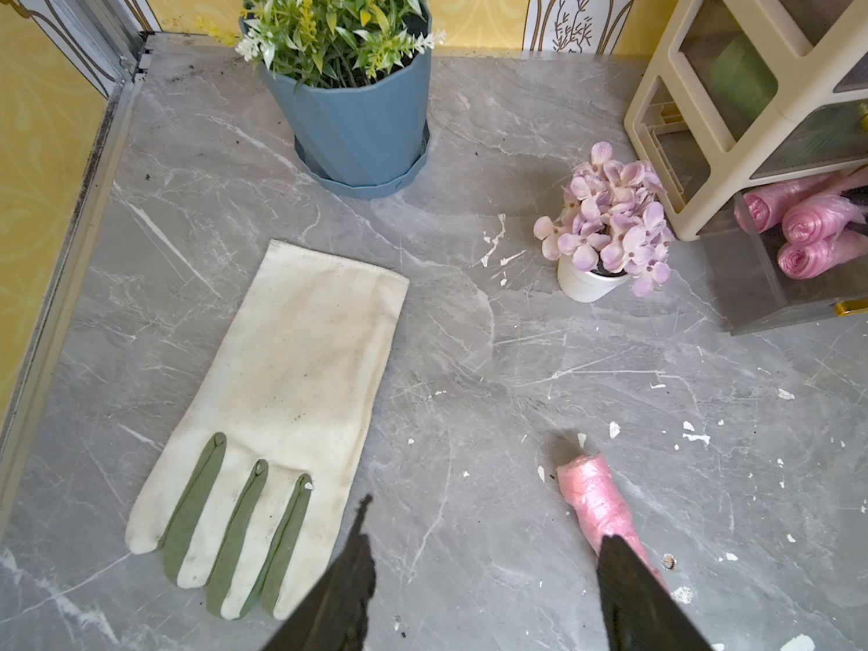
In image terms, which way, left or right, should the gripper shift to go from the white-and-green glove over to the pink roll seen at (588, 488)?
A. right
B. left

A

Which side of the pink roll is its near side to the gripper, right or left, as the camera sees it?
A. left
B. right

A

